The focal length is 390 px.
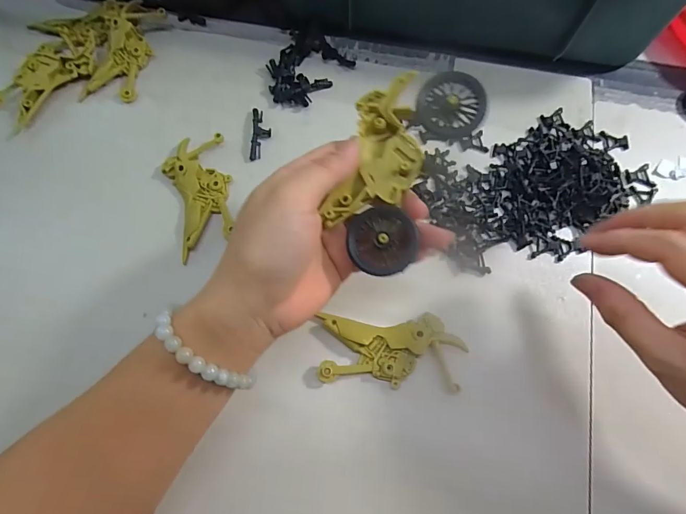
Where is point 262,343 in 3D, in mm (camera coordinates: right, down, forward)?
(-42, 45, 202)

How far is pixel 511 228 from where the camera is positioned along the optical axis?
0.294 m

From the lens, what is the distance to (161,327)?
185 mm

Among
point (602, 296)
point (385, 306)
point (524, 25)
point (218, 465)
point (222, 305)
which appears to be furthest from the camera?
point (524, 25)

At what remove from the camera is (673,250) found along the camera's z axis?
0.570 feet

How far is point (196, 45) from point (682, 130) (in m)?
0.431

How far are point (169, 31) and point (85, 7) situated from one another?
0.085 m

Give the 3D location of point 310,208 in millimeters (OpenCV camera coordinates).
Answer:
(-16, -24, 188)

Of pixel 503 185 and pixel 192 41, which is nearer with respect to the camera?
pixel 503 185

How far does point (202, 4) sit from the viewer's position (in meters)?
0.358

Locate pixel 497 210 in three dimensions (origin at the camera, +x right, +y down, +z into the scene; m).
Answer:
(0.119, -0.036, 0.299)

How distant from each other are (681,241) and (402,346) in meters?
0.157

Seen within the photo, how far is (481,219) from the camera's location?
0.297 metres

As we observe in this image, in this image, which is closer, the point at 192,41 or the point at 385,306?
the point at 385,306

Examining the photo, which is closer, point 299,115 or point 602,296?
point 602,296

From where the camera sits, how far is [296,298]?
0.198 metres

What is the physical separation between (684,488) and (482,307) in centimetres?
16.1

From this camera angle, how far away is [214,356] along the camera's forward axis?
187 mm

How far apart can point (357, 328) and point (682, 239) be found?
0.180 m

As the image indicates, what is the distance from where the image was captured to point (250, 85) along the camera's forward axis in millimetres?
343

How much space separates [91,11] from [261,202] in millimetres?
341

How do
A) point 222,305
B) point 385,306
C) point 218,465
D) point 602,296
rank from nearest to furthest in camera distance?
point 222,305 < point 602,296 < point 218,465 < point 385,306

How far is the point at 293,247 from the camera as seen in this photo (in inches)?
7.19
